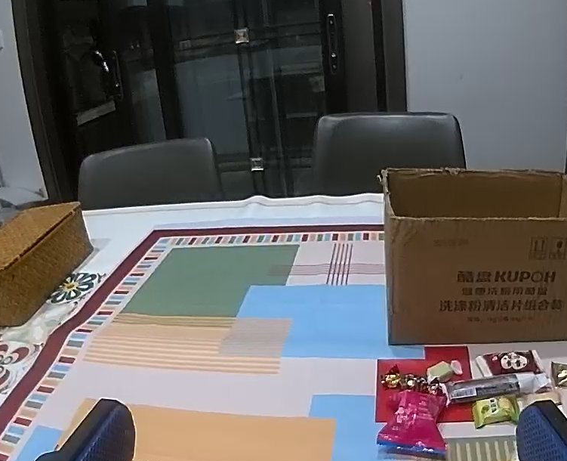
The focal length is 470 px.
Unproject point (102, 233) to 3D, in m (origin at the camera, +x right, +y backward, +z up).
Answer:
(-0.366, -0.889, -0.002)

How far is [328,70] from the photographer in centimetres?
159.5

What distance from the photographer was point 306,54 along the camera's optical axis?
5.289 ft

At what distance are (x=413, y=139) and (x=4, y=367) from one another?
0.980m

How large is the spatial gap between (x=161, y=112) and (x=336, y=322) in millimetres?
1575

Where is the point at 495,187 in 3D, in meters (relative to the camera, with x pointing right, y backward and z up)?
(0.253, -0.515, 0.055)

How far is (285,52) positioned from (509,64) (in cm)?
79.7

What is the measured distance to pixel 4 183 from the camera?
1985 mm

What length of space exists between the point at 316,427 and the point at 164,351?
8.46 inches

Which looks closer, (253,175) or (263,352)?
(263,352)

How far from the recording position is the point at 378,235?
73.1 cm

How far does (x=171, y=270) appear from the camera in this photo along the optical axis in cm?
70.1

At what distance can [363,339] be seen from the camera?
1.604 feet

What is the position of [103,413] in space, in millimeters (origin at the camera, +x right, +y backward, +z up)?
(-44, -99, -42)

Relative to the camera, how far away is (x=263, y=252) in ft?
2.359

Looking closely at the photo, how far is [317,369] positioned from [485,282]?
7.45 inches

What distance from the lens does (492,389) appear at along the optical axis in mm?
374

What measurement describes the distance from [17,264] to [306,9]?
52.78 inches

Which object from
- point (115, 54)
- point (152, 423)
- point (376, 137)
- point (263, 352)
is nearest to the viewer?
point (152, 423)

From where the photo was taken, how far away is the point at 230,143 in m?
1.829

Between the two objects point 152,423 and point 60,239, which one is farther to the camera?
point 60,239

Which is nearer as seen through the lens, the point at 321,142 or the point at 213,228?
the point at 213,228

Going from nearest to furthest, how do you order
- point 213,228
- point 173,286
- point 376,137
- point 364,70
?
point 173,286, point 213,228, point 376,137, point 364,70
